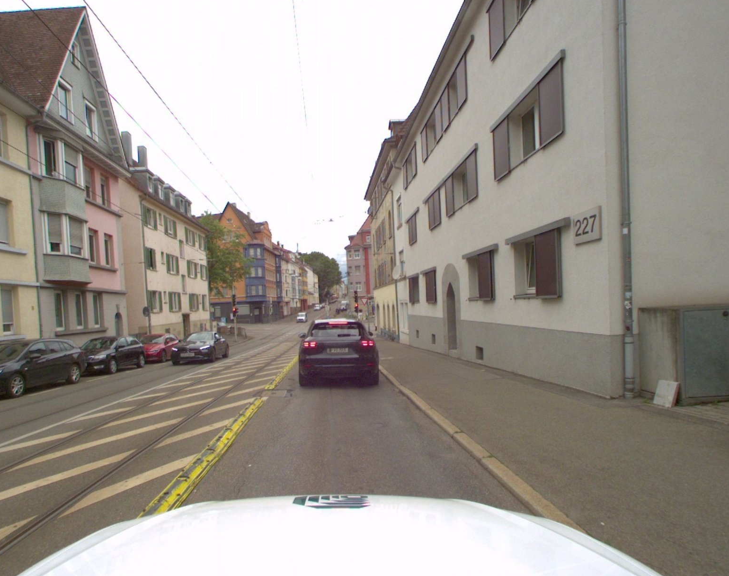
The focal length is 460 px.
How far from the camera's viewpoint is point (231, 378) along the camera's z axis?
1361 centimetres

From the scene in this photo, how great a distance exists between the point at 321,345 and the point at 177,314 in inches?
1134

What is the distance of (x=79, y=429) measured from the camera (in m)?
6.79

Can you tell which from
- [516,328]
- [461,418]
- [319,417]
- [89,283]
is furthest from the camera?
[89,283]

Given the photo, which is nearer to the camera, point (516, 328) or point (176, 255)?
point (516, 328)

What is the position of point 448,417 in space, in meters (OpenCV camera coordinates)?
(1.26, 1.97, 7.09)

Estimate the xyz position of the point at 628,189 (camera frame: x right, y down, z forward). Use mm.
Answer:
(3993, -1460, 7546)

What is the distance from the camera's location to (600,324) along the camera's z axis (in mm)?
7614

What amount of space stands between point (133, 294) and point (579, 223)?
93.0ft

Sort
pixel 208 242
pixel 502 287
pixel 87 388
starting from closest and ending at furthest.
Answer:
pixel 502 287 → pixel 87 388 → pixel 208 242

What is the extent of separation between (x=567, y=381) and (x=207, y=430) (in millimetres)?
6349

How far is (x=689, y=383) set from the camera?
259 inches

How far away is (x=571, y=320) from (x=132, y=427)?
7703 millimetres

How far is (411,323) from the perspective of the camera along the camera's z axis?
2388cm

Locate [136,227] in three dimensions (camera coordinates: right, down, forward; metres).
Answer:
(-15.12, -3.94, 29.46)

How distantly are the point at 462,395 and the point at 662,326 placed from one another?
3.45 meters

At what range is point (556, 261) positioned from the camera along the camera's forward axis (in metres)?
8.79

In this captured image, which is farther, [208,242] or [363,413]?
[208,242]

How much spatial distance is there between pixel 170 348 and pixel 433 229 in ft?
48.2

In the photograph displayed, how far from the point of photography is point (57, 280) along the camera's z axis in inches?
746

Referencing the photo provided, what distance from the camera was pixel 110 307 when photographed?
2437 centimetres

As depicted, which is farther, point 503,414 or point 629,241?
point 629,241

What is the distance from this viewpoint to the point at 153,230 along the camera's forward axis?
1256 inches
